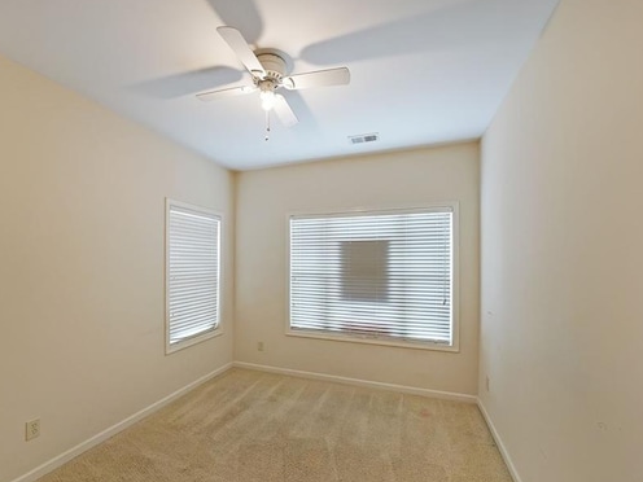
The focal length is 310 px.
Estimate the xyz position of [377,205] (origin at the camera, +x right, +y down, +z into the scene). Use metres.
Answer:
(0.60, -0.39, 3.60)

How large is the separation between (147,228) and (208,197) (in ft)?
3.21

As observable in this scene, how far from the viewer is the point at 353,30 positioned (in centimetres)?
170

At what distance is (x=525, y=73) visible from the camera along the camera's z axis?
2049 millimetres

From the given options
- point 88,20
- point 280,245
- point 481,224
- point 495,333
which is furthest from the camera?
point 280,245

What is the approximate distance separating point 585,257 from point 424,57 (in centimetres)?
137

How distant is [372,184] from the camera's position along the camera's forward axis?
3.64 meters

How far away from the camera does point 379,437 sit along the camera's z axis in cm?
254

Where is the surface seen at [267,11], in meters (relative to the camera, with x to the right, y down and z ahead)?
(-0.27, -1.10, 1.53)

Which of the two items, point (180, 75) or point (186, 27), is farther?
point (180, 75)

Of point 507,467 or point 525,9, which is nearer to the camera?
point 525,9

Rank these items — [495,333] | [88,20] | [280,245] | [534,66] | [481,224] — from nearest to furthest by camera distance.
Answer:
[88,20]
[534,66]
[495,333]
[481,224]
[280,245]

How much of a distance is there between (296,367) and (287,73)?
3.15 meters

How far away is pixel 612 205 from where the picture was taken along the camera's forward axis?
1202 millimetres

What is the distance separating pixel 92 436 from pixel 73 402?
0.34 metres

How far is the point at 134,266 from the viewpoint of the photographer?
8.51ft

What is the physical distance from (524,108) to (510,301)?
4.06ft

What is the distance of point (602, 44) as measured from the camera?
1298 mm

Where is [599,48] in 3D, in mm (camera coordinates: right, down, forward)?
(1017, -711, 1314)

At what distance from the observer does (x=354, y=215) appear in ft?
12.1

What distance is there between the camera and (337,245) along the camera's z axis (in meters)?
3.76

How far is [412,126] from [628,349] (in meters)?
2.30
